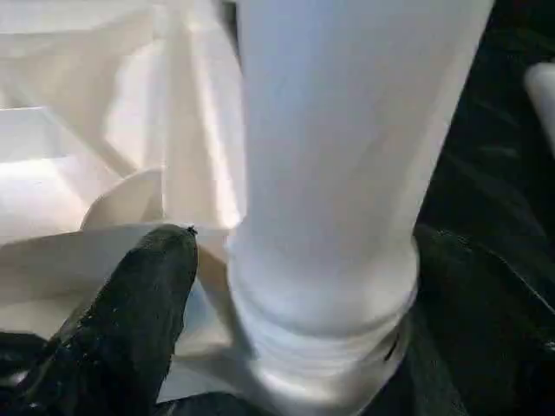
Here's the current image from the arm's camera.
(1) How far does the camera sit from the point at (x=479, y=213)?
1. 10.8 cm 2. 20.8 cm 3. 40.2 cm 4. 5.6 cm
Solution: 2
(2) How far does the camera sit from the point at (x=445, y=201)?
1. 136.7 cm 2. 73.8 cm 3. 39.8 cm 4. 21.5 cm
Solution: 4
